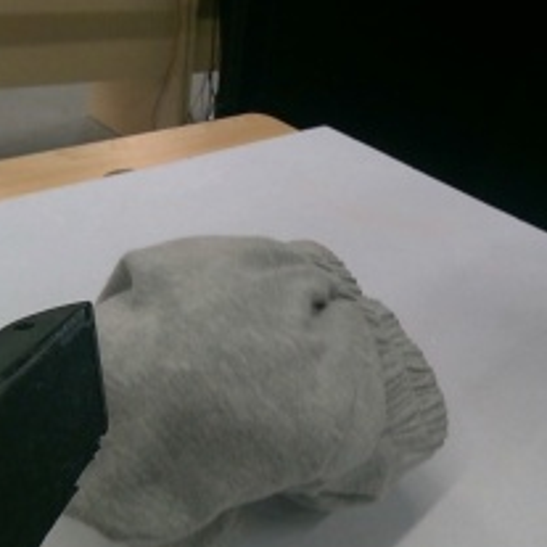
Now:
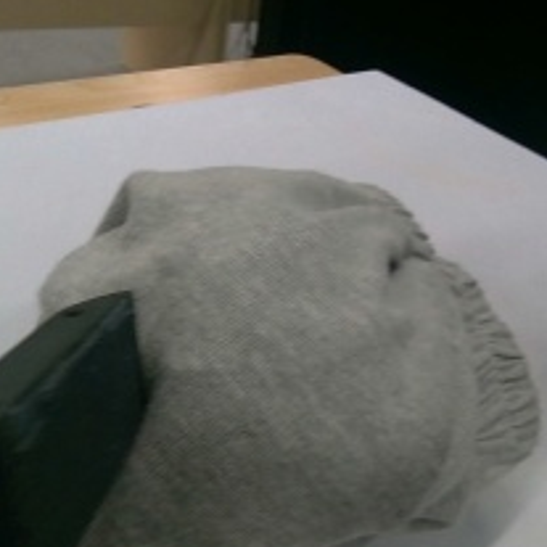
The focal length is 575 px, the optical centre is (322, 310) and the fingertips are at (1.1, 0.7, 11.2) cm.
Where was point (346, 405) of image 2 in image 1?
[279, 394]
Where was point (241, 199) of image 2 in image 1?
[207, 268]
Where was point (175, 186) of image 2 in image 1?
[160, 261]
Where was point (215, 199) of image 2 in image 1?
[189, 270]
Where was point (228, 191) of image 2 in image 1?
[198, 263]
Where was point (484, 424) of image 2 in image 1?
[400, 421]
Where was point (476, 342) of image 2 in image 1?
[391, 359]
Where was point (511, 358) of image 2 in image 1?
[421, 370]
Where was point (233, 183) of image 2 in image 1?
[201, 256]
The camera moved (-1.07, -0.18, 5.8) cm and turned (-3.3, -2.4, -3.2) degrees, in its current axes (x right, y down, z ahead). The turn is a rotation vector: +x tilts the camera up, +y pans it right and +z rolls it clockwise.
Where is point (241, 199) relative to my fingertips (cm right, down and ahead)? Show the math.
In image 1: (207, 268)
Lens distortion: small
Corrected for the turn = (207, 268) rotated by (3.3, 2.4, 3.2) degrees = (235, 229)
Disparity in y = 229 - 199 = 30 px
Pixels from centre = 229 - 310 = -81 px
Depth = (focal length * move down - pixels from centre * move ahead) / disparity = (575 * (-0.18) - (-81) * 5.8) / 30 = (-103.5 - (-469.8)) / 30 = 366.3 / 30 = 12.2 cm
Right of the camera = (x - centre x) * depth / focal length = (241 - 322) * 12.2 / 575 = -1.7 cm
Down from the camera = (y - centre y) * depth / focal length = (199 - 310) * 12.2 / 575 = -2.4 cm
Offset = (right, down, depth) - fingertips = (-1.7, -2.4, 12.2) - (1.1, 0.7, 11.2) = (-2.8, -3.1, 1.0) cm
Between the fingers? no
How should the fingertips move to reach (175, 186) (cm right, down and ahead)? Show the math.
In image 1: (160, 261)
Lens distortion: small
Corrected for the turn = (160, 261) rotated by (3.3, 2.4, 3.2) degrees = (189, 220)
Disparity in y = 220 - 186 = 34 px
Pixels from centre = 220 - 310 = -90 px
Depth = (focal length * move down - pixels from centre * move ahead) / disparity = (575 * (-0.18) - (-90) * 5.8) / 34 = (-103.5 - (-522)) / 34 = 418.5 / 34 = 12.3 cm
Right of the camera = (x - centre x) * depth / focal length = (175 - 322) * 12.3 / 575 = -3.1 cm
Down from the camera = (y - centre y) * depth / focal length = (186 - 310) * 12.3 / 575 = -2.7 cm
Offset = (right, down, depth) - fingertips = (-3.1, -2.7, 12.3) - (1.1, 0.7, 11.2) = (-4.2, -3.4, 1.1) cm
Between the fingers? no
